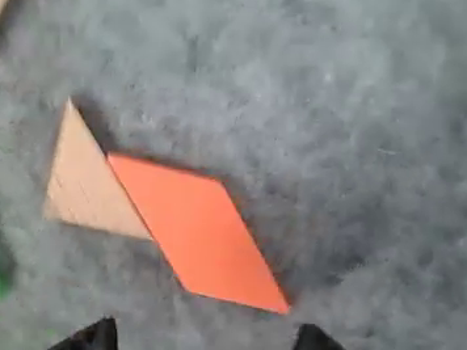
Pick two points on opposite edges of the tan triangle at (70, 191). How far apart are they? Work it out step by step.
True span ≈ 2.2 cm
Opposite edges: (44, 206), (110, 169)
Span in the image = √((110 − 44)² + (206 − 169)²) = 76 px
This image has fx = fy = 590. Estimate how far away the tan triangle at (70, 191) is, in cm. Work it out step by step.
Distance from the camera = focal length × true span ÷ span in the image = 590 × 2.2 ÷ 76 = 17.1 cm
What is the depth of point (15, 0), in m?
0.159
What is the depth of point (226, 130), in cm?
17.5
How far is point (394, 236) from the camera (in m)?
0.189
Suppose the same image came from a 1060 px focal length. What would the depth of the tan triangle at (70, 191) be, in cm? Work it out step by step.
Distance from the camera = focal length × true span ÷ span in the image = 1060 × 2.2 ÷ 76 = 30.7 cm
